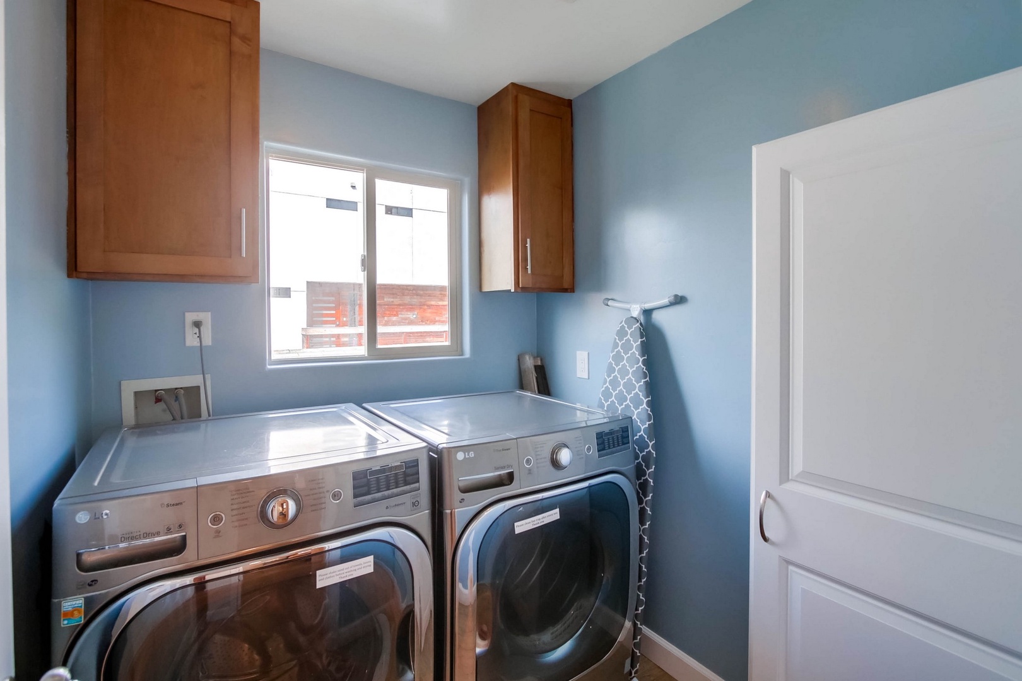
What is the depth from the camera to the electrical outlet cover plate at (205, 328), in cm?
178.2
